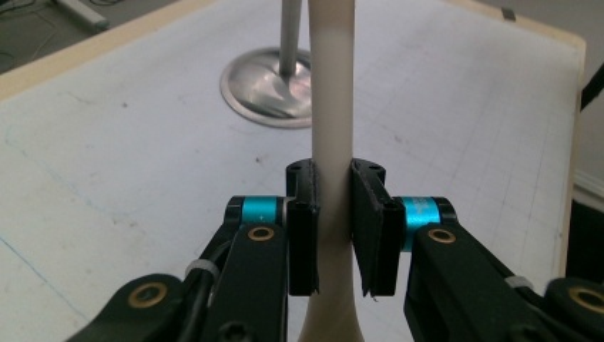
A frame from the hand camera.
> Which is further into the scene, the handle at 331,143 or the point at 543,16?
the point at 543,16
